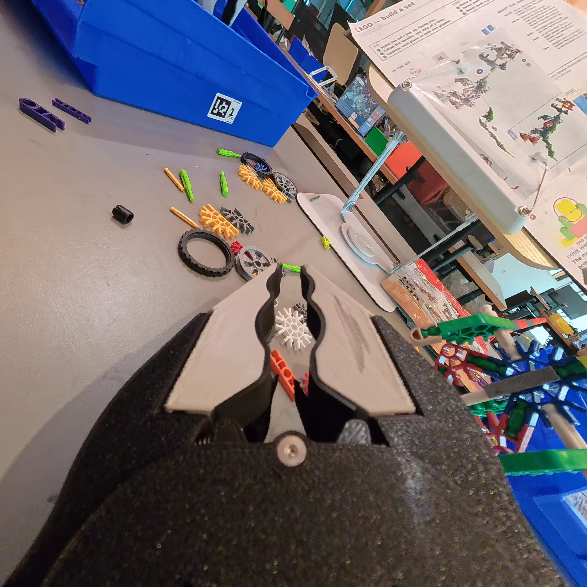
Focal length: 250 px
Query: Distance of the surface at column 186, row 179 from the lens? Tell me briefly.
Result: Estimated at 0.23 metres.
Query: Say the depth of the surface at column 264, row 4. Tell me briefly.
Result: It's 0.61 metres away.
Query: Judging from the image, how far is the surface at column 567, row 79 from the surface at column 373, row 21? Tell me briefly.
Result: Approximately 0.25 metres.
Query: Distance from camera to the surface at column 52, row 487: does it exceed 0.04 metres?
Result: yes
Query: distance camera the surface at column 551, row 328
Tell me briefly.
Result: Around 3.41 metres.
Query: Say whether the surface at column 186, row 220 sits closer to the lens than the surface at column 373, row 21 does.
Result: yes
